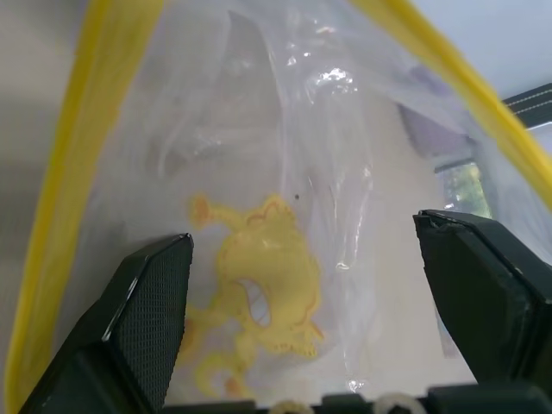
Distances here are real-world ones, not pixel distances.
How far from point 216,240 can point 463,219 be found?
72mm

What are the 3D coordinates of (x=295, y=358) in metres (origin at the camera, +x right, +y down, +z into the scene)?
(0.009, 0.058, 0.129)

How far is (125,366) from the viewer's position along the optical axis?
0.205 feet

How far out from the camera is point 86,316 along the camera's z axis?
0.06 m

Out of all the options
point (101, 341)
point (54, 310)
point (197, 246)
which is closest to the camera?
point (101, 341)

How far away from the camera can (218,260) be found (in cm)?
11.2

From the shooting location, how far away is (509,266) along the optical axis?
64mm

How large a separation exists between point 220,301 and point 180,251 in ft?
0.08

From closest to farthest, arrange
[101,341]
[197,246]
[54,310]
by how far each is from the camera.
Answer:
[101,341] → [54,310] → [197,246]

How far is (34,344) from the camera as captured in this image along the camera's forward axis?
0.07 metres

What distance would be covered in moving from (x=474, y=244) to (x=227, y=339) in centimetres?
7.8

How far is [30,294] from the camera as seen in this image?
7.5cm

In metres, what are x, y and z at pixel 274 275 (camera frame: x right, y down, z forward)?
(0.001, 0.025, 0.124)

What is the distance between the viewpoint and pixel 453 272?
7.7cm

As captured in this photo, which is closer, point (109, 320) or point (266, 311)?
point (109, 320)

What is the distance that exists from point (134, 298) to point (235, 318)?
0.05m

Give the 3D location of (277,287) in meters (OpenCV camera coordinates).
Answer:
(0.002, 0.030, 0.125)

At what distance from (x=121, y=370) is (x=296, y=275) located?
8.0 centimetres

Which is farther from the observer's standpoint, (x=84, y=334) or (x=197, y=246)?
(x=197, y=246)

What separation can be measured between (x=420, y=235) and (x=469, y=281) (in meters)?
0.02

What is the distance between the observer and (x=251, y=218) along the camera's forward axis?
123 millimetres

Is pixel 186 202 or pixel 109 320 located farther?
pixel 186 202

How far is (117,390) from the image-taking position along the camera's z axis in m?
0.06
